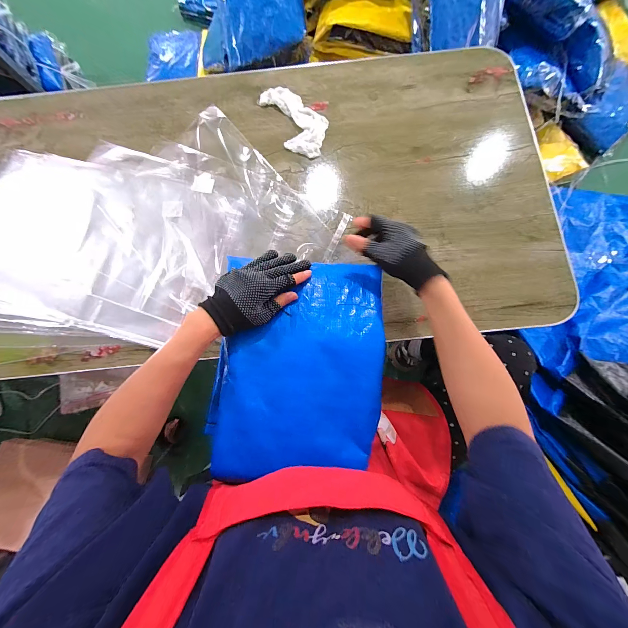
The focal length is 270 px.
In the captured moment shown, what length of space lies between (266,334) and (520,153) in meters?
0.588

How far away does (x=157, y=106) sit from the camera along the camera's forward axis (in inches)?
21.95

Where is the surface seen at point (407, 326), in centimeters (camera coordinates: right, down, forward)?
(16.3, 2.2, 46.6)

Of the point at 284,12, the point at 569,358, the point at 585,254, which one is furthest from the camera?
the point at 585,254

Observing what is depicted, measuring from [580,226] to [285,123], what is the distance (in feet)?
3.207

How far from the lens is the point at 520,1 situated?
2.511 feet

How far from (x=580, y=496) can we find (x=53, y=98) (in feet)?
4.554

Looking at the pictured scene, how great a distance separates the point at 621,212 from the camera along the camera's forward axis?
0.896 m

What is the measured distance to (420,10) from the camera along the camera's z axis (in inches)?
26.30

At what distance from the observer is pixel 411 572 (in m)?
0.204

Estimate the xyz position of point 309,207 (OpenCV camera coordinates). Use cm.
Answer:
(-0.9, -20.3, 50.7)

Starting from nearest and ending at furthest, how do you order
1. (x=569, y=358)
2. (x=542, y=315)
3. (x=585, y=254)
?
(x=542, y=315)
(x=569, y=358)
(x=585, y=254)

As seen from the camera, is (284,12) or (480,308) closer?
(480,308)

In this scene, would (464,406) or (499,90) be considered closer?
(464,406)

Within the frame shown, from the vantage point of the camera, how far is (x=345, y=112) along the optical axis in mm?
544

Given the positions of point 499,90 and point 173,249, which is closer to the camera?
point 173,249

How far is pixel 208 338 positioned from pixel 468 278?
439 mm

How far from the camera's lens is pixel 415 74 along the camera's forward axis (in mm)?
565

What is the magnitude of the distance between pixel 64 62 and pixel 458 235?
5.230 feet

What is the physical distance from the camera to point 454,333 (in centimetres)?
33.6

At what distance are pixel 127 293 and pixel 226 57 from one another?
810 mm

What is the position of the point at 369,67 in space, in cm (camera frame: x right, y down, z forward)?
(11.9, -53.0, 57.4)

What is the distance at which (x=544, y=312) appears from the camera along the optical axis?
0.467 m
